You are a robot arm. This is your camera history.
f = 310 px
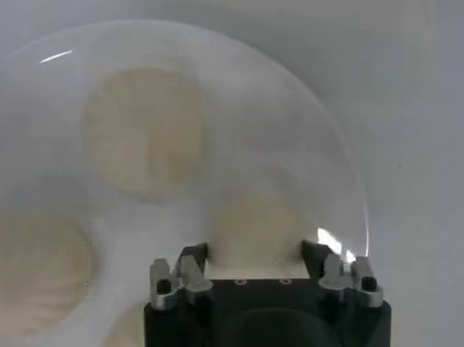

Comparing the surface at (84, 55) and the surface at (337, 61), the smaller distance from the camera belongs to the surface at (84, 55).
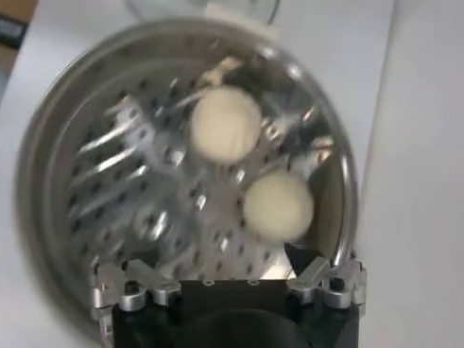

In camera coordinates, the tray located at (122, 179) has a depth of 305 millimetres.
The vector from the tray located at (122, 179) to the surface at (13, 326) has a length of 271 millimetres.
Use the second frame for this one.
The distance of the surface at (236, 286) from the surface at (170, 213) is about 173 millimetres.
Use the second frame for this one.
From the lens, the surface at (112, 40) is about 275 millimetres away.
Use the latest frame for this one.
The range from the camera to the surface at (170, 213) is 319 millimetres.
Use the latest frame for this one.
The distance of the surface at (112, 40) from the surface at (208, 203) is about 183 millimetres.
